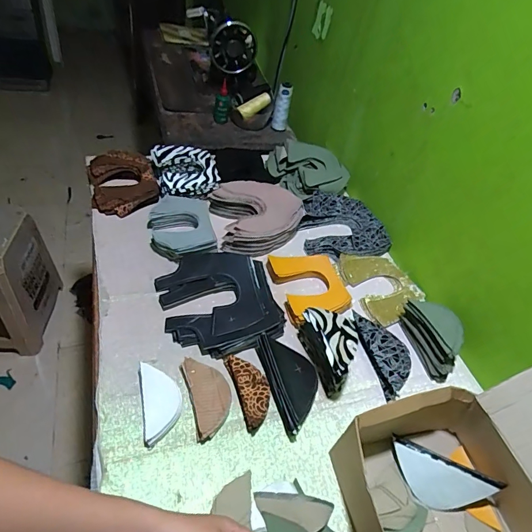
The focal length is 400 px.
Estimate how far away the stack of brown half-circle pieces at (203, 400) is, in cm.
58.3
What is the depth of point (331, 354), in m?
0.604
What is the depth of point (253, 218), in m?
0.829
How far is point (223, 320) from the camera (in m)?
0.685
